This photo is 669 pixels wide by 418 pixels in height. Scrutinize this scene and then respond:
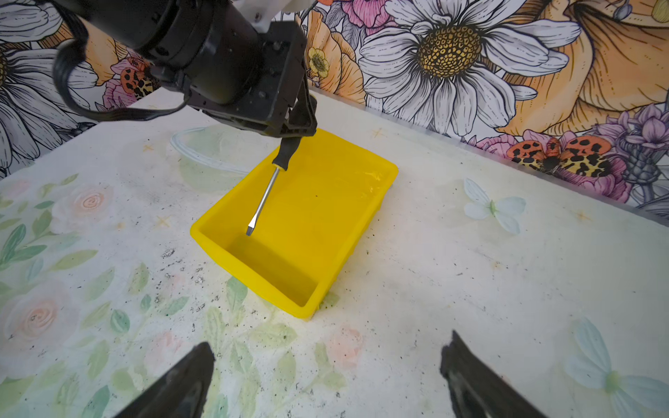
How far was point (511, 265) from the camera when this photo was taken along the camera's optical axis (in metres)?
0.344

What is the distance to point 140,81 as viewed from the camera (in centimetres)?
59.5

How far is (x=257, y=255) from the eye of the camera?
0.345 m

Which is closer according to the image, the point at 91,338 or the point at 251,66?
the point at 251,66

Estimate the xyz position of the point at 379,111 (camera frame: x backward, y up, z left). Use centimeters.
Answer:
(-55.8, 24.0, -12.3)

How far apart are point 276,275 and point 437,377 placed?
0.231 metres

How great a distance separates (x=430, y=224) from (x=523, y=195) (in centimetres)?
19.0

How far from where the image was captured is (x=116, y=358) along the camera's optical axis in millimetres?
278

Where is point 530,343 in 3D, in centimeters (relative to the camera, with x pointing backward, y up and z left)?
(-29.2, -14.5, -25.5)

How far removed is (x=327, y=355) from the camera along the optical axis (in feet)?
0.926

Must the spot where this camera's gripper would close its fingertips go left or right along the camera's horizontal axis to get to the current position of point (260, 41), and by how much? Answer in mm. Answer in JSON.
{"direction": "left", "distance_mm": 46}

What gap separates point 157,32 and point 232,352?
0.958ft

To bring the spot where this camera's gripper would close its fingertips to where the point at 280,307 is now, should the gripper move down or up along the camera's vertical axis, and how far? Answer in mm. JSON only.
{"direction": "down", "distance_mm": 34}

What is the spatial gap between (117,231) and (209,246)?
218 mm

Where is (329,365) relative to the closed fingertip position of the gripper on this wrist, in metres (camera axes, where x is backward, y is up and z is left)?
(-0.182, -0.112, -0.002)

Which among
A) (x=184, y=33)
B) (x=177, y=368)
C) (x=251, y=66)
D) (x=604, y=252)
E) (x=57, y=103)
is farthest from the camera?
(x=57, y=103)

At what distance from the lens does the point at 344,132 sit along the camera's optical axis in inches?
19.48

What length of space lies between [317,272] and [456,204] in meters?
0.263

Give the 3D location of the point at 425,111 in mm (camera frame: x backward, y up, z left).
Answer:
(-505, 218, -212)

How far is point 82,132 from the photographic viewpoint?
21.21 inches

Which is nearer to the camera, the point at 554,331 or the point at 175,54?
the point at 175,54

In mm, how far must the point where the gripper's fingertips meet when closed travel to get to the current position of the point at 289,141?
189

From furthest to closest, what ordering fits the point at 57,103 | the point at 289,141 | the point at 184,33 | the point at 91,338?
the point at 57,103
the point at 91,338
the point at 289,141
the point at 184,33

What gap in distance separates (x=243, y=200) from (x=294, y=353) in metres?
0.202

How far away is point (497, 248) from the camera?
1.175ft

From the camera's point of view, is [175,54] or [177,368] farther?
[175,54]

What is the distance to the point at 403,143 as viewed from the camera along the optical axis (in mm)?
478
